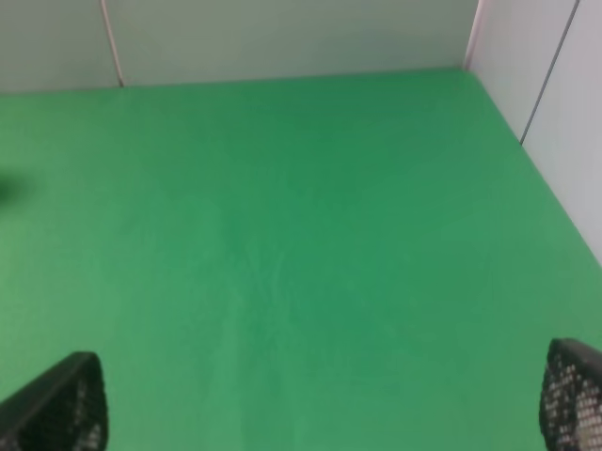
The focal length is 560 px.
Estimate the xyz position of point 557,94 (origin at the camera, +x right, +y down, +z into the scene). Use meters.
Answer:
(0.234, -0.123, 0.519)

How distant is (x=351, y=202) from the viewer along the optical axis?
52.3 cm

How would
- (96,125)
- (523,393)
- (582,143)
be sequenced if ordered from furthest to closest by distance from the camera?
(96,125) > (582,143) > (523,393)

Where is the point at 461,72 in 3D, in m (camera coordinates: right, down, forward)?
(0.198, -0.191, 0.695)

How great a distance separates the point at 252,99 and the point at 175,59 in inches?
3.75

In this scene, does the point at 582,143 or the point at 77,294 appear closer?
the point at 77,294

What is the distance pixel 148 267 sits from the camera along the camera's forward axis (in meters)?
0.46

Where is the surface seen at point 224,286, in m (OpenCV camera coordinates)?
(-0.059, 0.045, 0.449)

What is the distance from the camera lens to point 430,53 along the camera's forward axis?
2.250 feet

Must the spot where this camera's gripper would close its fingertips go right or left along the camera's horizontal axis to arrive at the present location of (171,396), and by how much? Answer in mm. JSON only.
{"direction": "left", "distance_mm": 89}

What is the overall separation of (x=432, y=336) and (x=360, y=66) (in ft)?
1.25

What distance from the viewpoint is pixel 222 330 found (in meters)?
0.42

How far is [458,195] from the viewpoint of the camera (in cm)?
53.3

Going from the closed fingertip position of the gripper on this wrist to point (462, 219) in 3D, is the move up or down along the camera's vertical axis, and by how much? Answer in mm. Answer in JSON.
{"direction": "up", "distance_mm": 40}

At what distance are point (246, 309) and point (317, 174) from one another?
17.5 centimetres

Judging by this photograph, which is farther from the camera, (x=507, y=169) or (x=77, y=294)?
(x=507, y=169)

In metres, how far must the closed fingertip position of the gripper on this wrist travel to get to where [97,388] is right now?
0.05

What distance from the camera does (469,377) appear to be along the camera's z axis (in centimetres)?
39.6

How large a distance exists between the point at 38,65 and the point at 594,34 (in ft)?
1.77

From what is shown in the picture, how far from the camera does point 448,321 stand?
430 millimetres

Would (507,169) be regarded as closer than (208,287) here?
No

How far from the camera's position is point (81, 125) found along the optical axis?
597mm

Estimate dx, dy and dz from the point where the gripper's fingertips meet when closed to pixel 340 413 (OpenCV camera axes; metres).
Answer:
(0.022, 0.091, 0.255)

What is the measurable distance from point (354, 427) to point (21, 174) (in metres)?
0.39

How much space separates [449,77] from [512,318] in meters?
0.36

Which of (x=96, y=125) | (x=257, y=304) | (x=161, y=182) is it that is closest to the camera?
(x=257, y=304)

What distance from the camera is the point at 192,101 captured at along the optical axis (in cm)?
63.6
